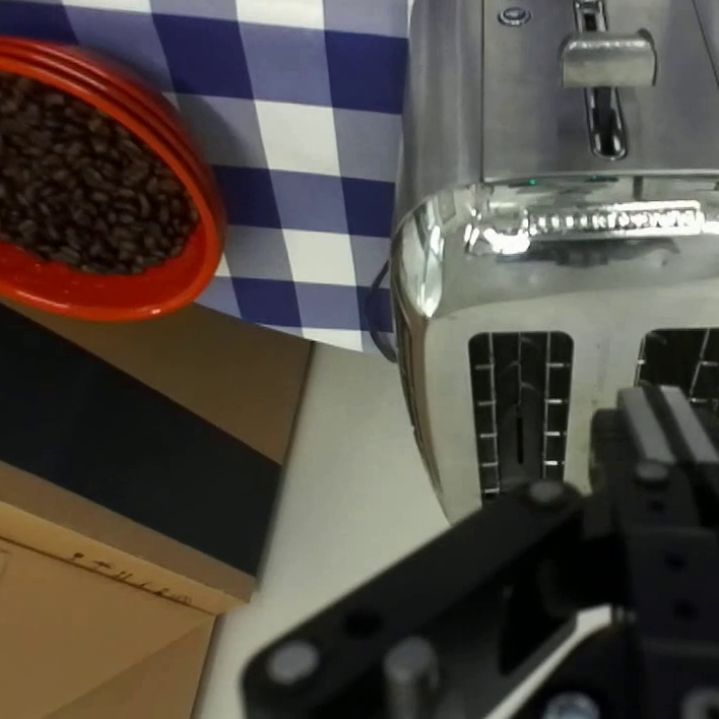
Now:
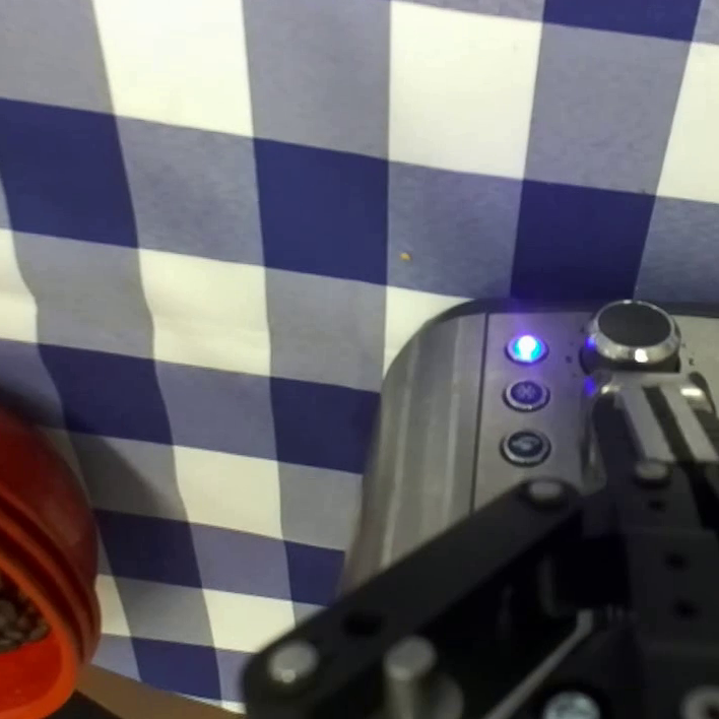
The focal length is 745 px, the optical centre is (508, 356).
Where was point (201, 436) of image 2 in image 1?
[274, 89]
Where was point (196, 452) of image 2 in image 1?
[271, 104]
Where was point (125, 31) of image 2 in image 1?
out of view
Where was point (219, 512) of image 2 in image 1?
[293, 158]
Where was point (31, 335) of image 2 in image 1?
[146, 6]
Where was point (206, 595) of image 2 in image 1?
[285, 235]
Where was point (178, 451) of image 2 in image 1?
[258, 104]
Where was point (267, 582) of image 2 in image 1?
[330, 219]
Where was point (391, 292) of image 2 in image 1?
out of view
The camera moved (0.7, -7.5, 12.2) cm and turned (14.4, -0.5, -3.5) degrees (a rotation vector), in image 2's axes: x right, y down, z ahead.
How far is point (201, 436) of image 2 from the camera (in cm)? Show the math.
In image 1: (274, 89)
Lens distortion: small
Corrected for the turn = (274, 89) rotated by (-14.4, 0.5, 3.5) degrees = (304, 274)
Parallax in y = 274 - 436 = -162 px
Pixels from centre = 274 - 356 = -82 px
Depth = (focal length * move down - pixels from centre * move ahead) / parallax = (745 * (-7.5) - (-82) * 12.2) / (-162) = (-5587.5 - (-1000.4)) / (-162) = -4587.1 / (-162) = 28.3 cm
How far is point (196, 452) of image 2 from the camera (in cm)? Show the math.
In image 1: (271, 104)
Lens distortion: small
Corrected for the turn = (271, 104) rotated by (-14.4, 0.5, 3.5) degrees = (300, 288)
Parallax in y = 288 - 452 = -164 px
Pixels from centre = 288 - 356 = -68 px
Depth = (focal length * move down - pixels from centre * move ahead) / parallax = (745 * (-7.5) - (-68) * 12.2) / (-164) = (-5587.5 - (-829.6)) / (-164) = -4757.9 / (-164) = 29.0 cm
